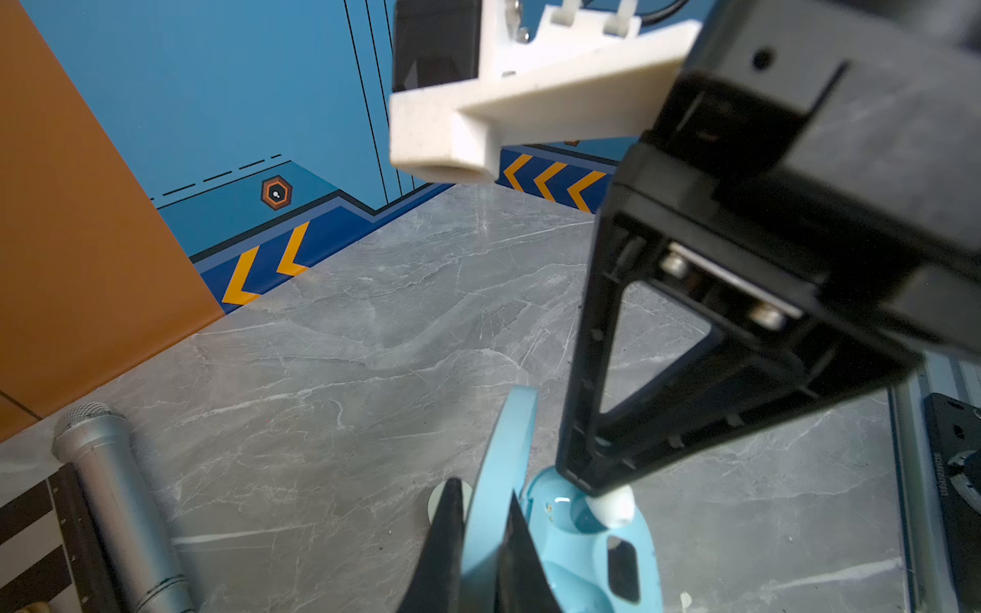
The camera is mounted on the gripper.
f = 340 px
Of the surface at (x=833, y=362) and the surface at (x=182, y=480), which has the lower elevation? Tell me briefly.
The surface at (x=182, y=480) is lower.
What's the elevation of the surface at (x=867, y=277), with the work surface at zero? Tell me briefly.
It's 0.281 m up.
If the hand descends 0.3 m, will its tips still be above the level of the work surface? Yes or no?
No.
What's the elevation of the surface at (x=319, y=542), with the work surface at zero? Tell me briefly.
It's 0.000 m up.
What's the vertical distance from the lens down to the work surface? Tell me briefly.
It's 0.320 m up.
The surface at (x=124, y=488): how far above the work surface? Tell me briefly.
It's 0.032 m up.
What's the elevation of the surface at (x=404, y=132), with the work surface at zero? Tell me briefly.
It's 0.288 m up.
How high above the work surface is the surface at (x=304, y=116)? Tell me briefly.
Its height is 0.187 m.
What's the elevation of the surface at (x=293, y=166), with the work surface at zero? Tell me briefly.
It's 0.133 m up.
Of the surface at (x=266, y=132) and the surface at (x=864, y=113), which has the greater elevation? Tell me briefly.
The surface at (x=864, y=113) is higher.
